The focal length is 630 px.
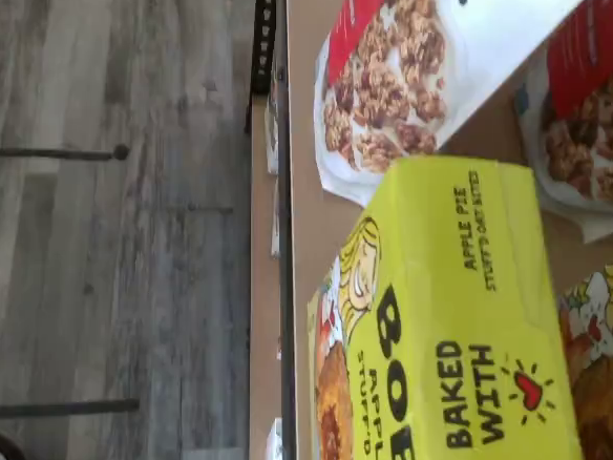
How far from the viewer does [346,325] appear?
252mm

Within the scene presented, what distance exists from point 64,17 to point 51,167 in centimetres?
36.3

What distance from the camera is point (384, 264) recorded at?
0.208 m

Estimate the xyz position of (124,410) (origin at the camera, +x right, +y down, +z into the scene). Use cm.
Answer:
(-28.4, 28.1, 98.8)

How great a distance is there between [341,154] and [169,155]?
0.908 metres

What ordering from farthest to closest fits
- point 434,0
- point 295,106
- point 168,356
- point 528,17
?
point 168,356, point 295,106, point 434,0, point 528,17

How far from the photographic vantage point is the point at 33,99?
4.017ft

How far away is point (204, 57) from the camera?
1.319 m

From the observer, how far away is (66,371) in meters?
1.005

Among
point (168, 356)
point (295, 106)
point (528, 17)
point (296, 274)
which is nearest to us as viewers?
point (528, 17)

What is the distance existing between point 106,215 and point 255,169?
27.7 cm

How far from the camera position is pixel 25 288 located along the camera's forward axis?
1.057 metres

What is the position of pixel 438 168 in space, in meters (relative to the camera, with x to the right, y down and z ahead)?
(0.043, -0.020, 0.206)

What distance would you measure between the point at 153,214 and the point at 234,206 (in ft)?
0.478

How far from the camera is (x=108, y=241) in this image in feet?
3.642

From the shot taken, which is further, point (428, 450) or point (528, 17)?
point (528, 17)

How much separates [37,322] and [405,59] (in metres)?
0.920

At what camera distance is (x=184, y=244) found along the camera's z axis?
1124 mm

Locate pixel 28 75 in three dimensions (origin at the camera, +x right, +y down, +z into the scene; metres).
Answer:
(-0.539, -0.300, 1.249)

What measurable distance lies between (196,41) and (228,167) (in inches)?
12.31

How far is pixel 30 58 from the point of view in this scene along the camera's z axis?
1268mm

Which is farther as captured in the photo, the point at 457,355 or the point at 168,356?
the point at 168,356

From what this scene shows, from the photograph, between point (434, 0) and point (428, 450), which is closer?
point (428, 450)
